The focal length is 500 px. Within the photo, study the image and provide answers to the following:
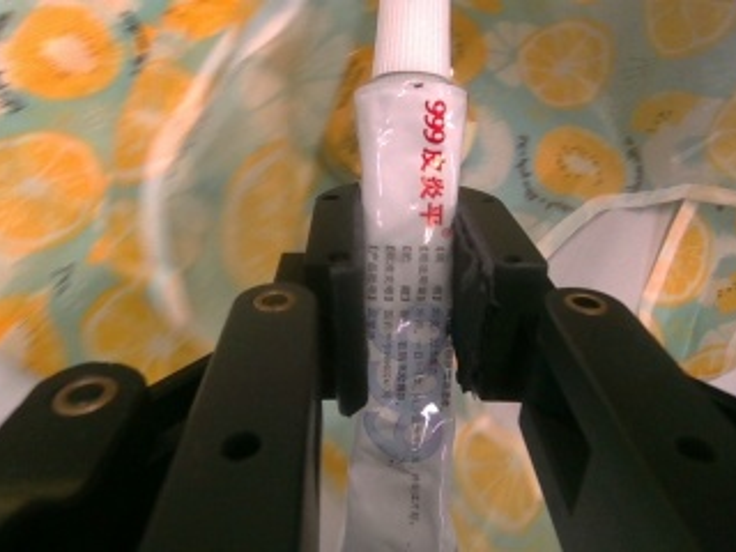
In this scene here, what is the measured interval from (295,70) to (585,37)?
7.30 inches

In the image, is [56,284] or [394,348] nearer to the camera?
[394,348]

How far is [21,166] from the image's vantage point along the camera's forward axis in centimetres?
19.8

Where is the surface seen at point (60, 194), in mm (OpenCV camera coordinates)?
(-122, -32, 198)

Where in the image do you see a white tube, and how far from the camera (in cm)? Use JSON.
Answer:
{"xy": [408, 263], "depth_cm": 9.1}

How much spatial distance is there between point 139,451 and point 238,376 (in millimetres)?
15

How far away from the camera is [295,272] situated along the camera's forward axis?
0.093 metres

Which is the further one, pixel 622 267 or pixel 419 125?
pixel 622 267

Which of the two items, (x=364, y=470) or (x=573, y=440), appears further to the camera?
(x=364, y=470)

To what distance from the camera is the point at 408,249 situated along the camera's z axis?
9.0 cm

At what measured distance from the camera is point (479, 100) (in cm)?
25.0

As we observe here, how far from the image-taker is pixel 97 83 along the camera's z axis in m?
0.215

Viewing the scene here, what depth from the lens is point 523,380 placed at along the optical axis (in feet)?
0.277

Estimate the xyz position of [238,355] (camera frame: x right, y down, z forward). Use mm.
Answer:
(-17, 10, 66)

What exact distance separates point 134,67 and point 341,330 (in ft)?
0.648

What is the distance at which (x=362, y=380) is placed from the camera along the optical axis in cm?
8.8

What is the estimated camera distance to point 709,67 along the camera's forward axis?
0.216 metres

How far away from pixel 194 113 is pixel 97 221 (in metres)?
0.080
